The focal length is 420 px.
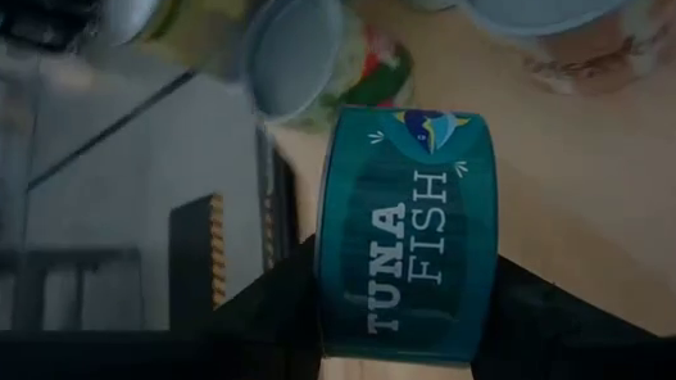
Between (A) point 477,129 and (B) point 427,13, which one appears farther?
(B) point 427,13

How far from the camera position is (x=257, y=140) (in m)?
1.867

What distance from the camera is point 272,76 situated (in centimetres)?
18.8

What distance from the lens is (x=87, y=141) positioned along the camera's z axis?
3172mm

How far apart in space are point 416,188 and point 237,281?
1863mm

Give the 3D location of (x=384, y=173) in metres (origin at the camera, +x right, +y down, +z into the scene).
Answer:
(0.009, -0.003, 0.079)

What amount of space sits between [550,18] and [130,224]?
9.202 feet

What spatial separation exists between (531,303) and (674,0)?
0.341 feet

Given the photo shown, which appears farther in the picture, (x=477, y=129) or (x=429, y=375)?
(x=429, y=375)

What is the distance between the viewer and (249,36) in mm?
198

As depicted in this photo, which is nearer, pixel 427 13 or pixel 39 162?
pixel 427 13

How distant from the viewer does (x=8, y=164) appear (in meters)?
4.006

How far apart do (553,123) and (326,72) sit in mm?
90

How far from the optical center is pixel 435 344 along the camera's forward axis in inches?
3.25

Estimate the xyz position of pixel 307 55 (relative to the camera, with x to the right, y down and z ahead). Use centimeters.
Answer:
(-1.3, -5.6, 17.3)

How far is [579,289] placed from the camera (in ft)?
0.469

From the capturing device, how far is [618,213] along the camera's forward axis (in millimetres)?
137
